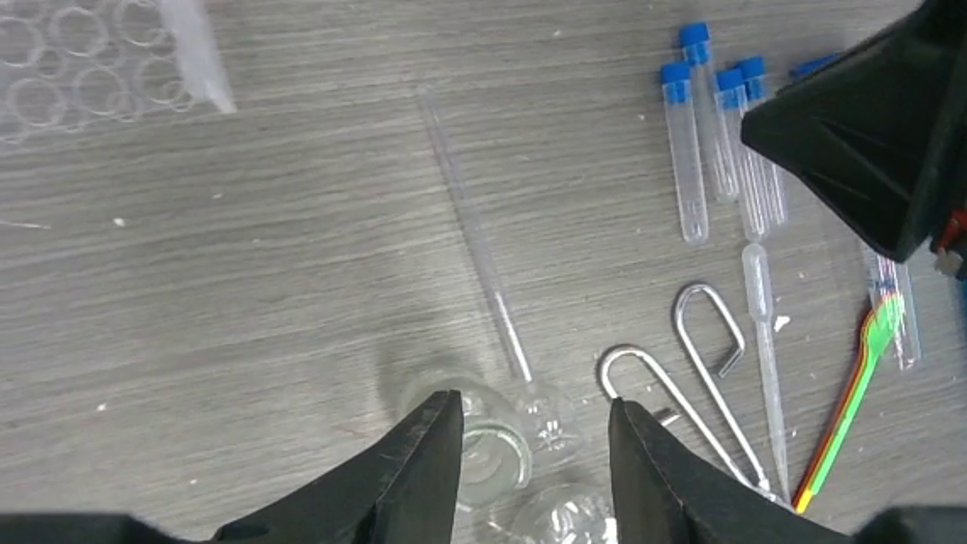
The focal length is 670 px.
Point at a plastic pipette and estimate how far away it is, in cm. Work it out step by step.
Pixel: (754, 260)
Edge pixels: (752, 244), (788, 494)
Size in pixels = √((788 − 752)² + (494 − 244)²) = 253 px
Real size ≈ 13.9 cm
Distance from the camera = focal length × real size ÷ size in pixels = 670 × 13.9 ÷ 253 = 36.8 cm
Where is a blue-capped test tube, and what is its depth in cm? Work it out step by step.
Pixel: (674, 73)
Edge pixels: (674, 63), (696, 244)
Size in pixels = √((696 − 674)² + (244 − 63)²) = 182 px
Real size ≈ 8.6 cm
Distance from the camera = focal length × real size ÷ size in pixels = 670 × 8.6 ÷ 182 = 31.7 cm
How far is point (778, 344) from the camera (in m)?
0.354
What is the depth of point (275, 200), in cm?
26.9
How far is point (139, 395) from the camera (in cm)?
26.3
